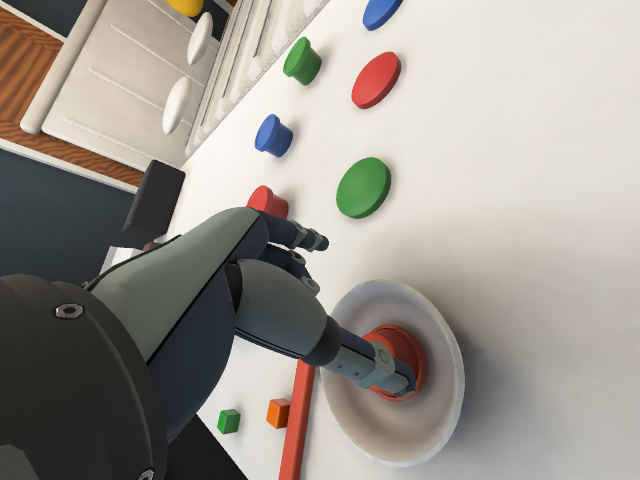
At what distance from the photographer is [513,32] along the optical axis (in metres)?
0.18

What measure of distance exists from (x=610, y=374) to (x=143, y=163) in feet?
8.53

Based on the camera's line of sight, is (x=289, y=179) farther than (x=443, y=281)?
Yes

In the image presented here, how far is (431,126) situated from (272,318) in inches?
8.20

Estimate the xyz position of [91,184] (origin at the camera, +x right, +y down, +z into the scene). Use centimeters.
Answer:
(-179.1, -43.5, 201.4)

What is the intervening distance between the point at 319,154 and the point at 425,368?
0.26m

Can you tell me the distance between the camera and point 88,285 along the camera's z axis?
6.0cm

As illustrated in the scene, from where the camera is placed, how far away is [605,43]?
142 millimetres

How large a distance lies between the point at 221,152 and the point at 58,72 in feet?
6.91

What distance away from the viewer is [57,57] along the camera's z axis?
5.911 ft

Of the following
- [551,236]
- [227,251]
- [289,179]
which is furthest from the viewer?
[289,179]

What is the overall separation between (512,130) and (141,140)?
2592 millimetres

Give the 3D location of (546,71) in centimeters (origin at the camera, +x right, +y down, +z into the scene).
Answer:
(14.1, -10.5, 16.0)

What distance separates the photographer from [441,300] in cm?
16.7

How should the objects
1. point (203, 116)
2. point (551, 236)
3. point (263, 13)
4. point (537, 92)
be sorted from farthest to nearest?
point (203, 116) > point (263, 13) > point (537, 92) > point (551, 236)

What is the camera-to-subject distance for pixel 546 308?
129 mm

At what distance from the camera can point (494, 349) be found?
13.9cm

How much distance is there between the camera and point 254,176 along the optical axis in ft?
1.55

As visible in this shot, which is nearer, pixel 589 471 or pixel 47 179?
pixel 589 471

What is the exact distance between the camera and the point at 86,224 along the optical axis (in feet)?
6.47

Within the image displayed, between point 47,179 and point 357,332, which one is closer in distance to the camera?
point 357,332

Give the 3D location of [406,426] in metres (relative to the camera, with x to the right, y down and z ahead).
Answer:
(0.050, 0.107, 0.147)

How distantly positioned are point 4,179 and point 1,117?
1.295 ft
